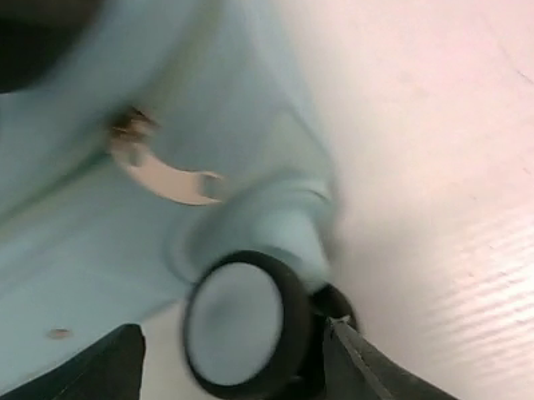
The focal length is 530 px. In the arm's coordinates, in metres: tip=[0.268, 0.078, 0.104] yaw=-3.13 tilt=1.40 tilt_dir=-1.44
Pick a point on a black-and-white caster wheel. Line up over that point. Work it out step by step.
Black-and-white caster wheel: at (238, 328)
Spot straight below the gripper: (288, 362)
Gap right in the picture ≈ -0.017 m
Gap up in the picture ≈ 0.014 m
Picture right, in the arm's axes = (cos(yaw), sin(yaw)) = (cos(-3.13), sin(-3.13)) = (-1.000, -0.012)
Picture up, in the arm's axes = (-sin(yaw), cos(yaw)) = (0.012, -1.000)
Move = gap right * picture right + gap up * picture up = -0.017 * (-1.000, -0.012) + 0.014 * (0.012, -1.000) = (0.017, -0.014) m
New position = tip + move = (0.268, 0.078) + (0.017, -0.014) = (0.285, 0.064) m
Length of the move = sqrt(0.017^2 + (-0.014)^2) = 0.022 m
Lined up before the move (within 0.02 m)? 0.022 >= 0.02, so no
